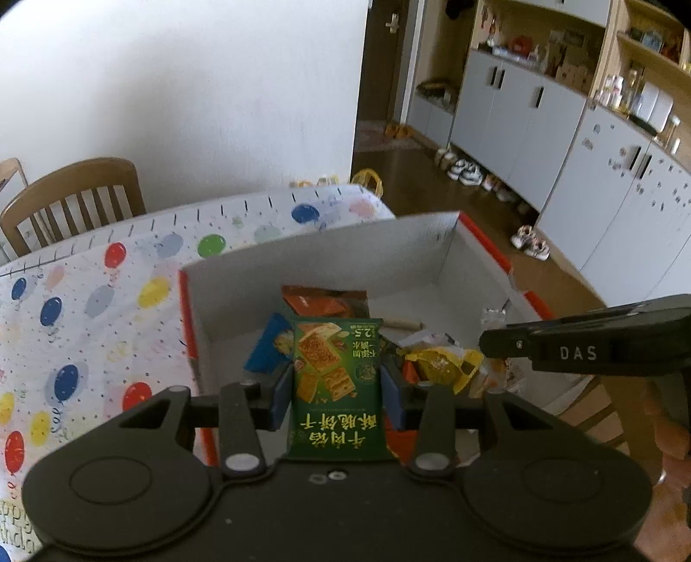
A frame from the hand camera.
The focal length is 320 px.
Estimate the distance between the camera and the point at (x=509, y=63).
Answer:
1.37 metres.
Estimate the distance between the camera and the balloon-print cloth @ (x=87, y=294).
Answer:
0.33 metres.
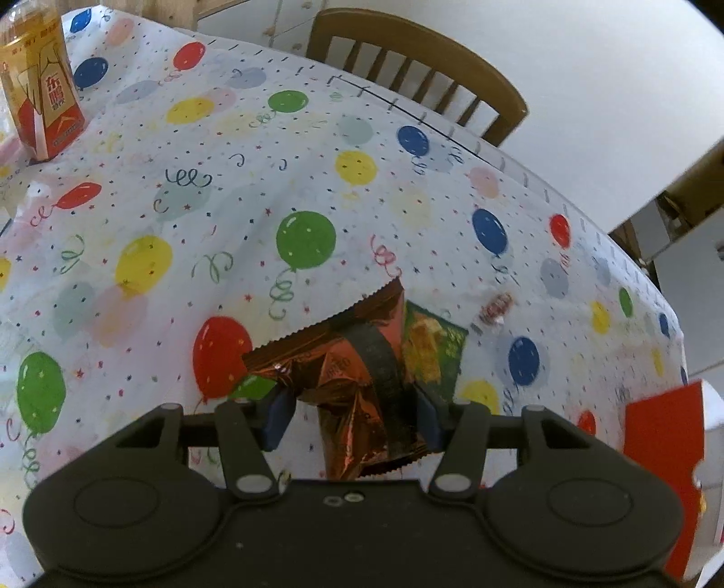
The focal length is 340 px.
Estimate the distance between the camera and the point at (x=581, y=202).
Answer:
0.98 metres.
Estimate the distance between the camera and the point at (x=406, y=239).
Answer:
0.26 metres.
